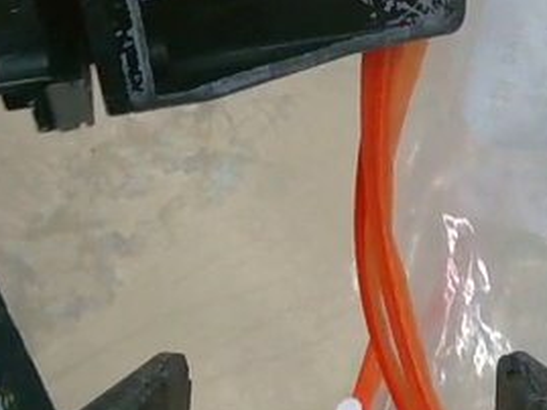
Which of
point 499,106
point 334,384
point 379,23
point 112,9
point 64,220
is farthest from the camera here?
point 64,220

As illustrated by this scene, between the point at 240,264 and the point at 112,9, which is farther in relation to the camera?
the point at 240,264

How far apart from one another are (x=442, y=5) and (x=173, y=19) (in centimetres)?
6.1

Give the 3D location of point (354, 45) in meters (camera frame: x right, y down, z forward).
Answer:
(0.019, -0.036, 0.183)

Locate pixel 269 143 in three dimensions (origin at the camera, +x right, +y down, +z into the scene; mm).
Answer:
(-1, -34, 462)

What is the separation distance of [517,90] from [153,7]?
10.1 cm

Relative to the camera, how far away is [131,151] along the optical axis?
0.499m

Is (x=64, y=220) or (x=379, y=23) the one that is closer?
(x=379, y=23)

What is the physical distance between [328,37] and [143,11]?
4.0cm

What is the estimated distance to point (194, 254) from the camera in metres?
0.447

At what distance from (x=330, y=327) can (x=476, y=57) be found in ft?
0.685

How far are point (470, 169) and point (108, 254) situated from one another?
0.692 ft

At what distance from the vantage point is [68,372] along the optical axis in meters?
0.444

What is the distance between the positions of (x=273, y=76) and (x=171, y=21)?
0.024 meters

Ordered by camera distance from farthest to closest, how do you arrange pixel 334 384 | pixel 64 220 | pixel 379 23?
pixel 64 220 > pixel 334 384 > pixel 379 23

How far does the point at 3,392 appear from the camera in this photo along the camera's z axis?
460 mm

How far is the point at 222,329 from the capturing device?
419 millimetres

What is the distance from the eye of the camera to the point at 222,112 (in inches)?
19.07

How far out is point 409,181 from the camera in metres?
0.415

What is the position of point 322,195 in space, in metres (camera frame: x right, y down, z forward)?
(0.027, -0.004, 0.433)

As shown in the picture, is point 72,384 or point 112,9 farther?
point 72,384

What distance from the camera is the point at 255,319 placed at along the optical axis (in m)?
0.414

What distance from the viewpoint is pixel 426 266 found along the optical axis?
1.278 ft
